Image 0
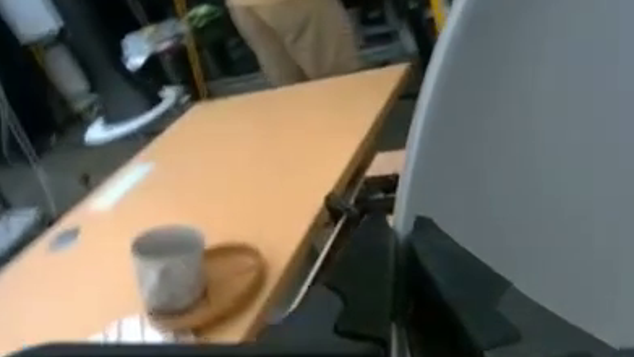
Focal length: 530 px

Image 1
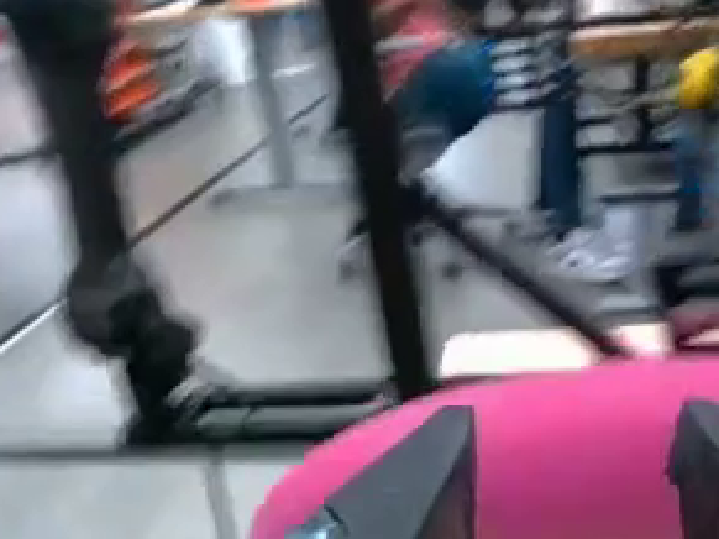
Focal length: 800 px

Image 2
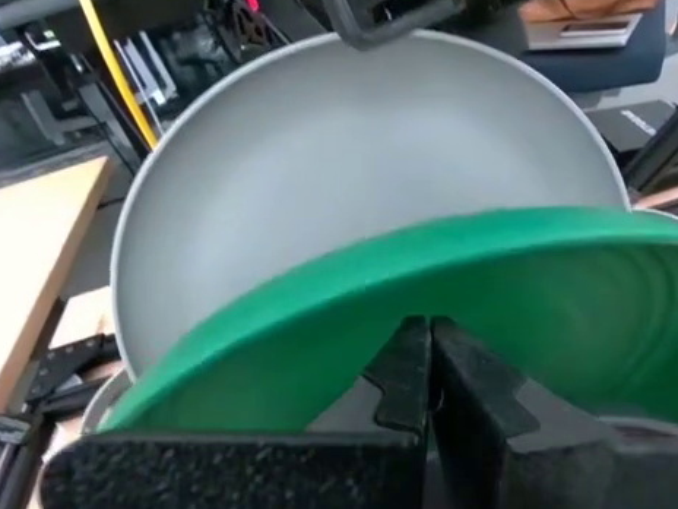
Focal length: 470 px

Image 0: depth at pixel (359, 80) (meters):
1.41
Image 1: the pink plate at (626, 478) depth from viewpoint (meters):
0.13
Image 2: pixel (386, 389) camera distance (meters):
0.07
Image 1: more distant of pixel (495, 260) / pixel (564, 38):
pixel (564, 38)
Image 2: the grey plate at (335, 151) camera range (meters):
0.22
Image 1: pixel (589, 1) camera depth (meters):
2.18
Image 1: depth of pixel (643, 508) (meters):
0.13
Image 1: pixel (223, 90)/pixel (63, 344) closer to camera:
pixel (63, 344)
